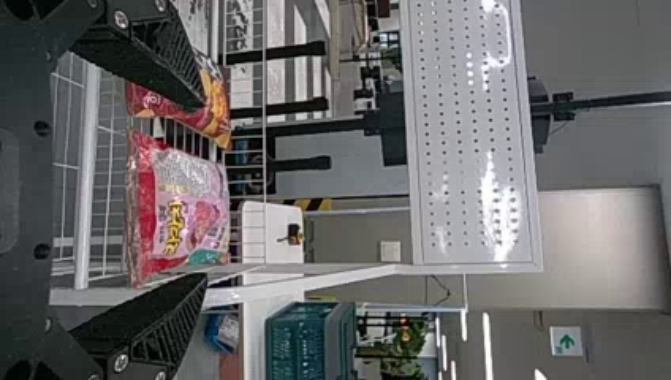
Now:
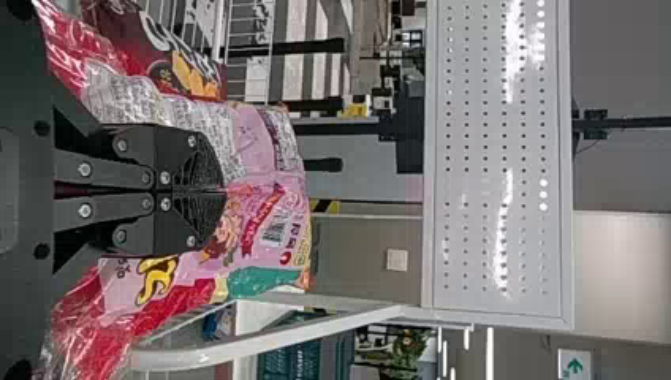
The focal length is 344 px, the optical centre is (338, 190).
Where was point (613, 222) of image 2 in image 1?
[588, 200]
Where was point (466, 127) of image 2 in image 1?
[441, 116]
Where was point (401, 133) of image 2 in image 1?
[385, 128]
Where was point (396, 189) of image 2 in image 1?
[384, 181]
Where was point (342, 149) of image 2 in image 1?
[330, 147]
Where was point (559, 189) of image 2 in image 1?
[523, 162]
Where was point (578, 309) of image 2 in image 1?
[562, 284]
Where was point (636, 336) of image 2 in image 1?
[616, 303]
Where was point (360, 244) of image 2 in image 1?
[353, 239]
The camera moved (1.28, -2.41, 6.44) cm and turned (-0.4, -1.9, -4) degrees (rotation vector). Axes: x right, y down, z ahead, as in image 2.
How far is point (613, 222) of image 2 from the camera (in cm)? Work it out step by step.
Same point in image 1: (588, 200)
Lens distortion: small
Without the rotation = (588, 200) rotated by (0.4, 1.9, 4) degrees = (604, 216)
Parallax in x = 604 - 613 = -9 px, too small to triangulate
Depth: about 158.1 cm
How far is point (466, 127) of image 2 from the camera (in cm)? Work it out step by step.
Same point in image 1: (441, 116)
Lens distortion: small
Without the rotation = (441, 116) rotated by (0.4, 1.9, 4) degrees = (459, 121)
Parallax in x = 459 - 466 = -7 px, too small to triangulate
Depth: about 47.7 cm
